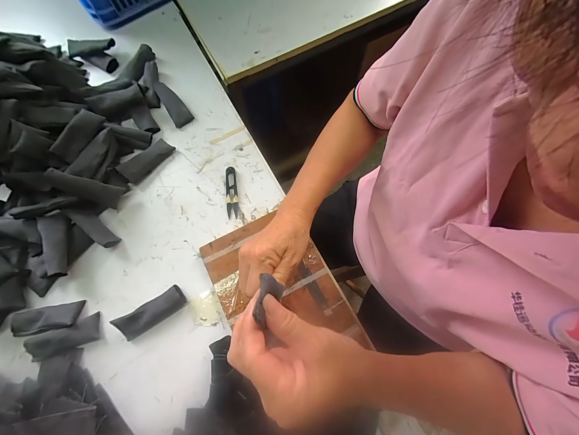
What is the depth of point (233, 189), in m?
0.463
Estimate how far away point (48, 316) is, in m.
0.384
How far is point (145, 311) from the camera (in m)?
0.386
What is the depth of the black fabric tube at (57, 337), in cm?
38.6
